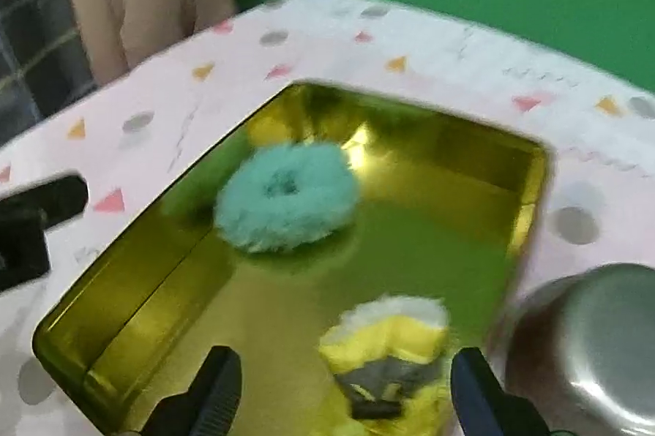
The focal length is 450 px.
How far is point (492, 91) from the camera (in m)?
0.354
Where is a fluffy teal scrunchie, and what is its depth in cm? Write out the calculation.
Position in the image: (287, 197)
Edge pixels: (214, 203), (360, 192)
Span in the image = √((360 − 214)² + (203 − 192)²) = 146 px
Real span ≈ 8.5 cm
Depth = focal length × real span ÷ span in the image = 450 × 8.5 ÷ 146 = 26.2 cm
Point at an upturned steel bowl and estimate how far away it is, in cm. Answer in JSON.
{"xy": [616, 351], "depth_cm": 15.4}
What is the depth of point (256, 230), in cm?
24.3
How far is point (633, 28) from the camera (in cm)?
32.3
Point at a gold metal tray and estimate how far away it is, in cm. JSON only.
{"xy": [133, 292], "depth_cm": 22.5}
